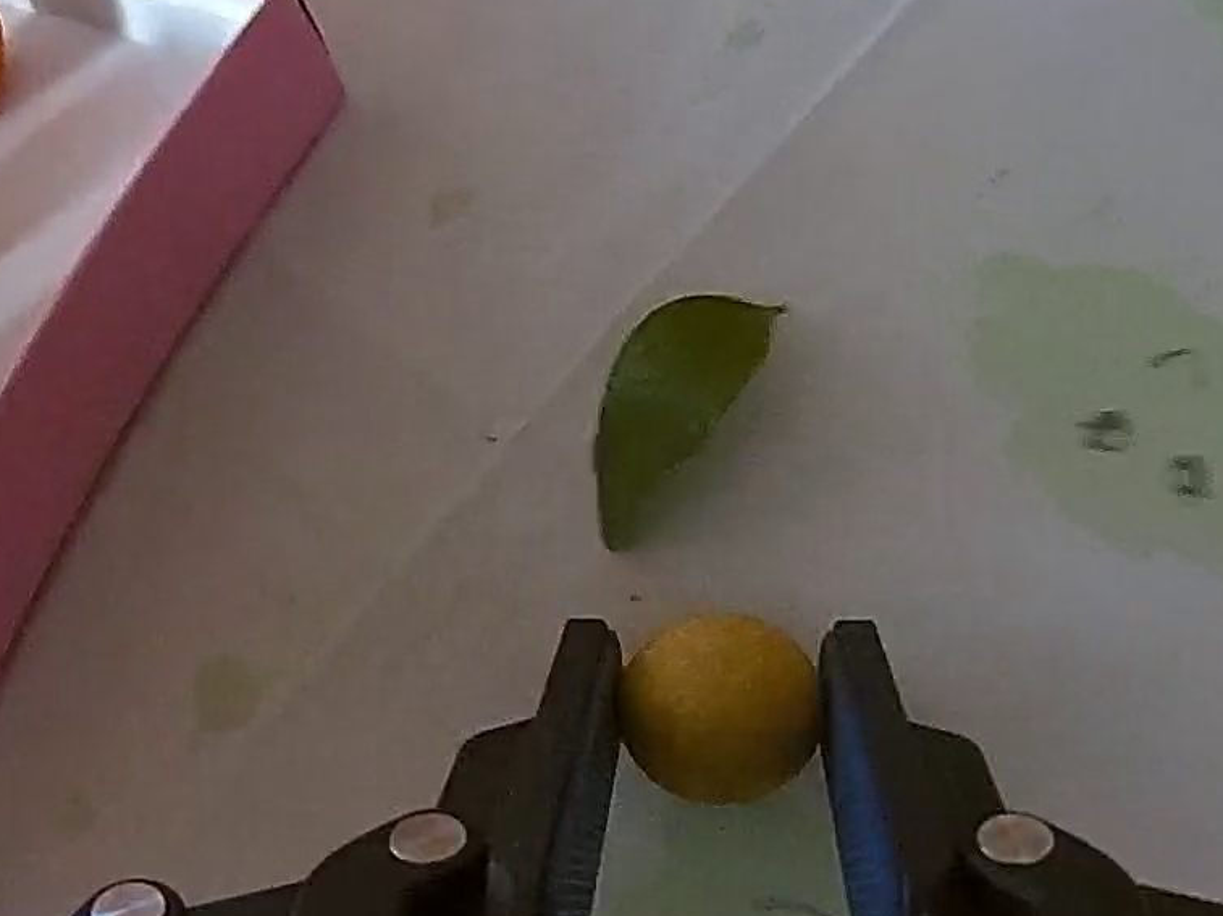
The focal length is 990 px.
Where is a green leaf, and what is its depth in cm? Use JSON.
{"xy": [672, 404], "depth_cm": 13.7}
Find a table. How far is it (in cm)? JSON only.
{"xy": [1062, 33], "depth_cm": 17.3}
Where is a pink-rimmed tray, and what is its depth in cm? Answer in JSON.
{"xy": [125, 309], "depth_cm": 13.6}
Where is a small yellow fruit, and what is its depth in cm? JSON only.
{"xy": [721, 706], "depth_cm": 11.2}
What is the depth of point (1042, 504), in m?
0.14
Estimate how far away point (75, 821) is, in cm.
12.2
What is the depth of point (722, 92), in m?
0.17
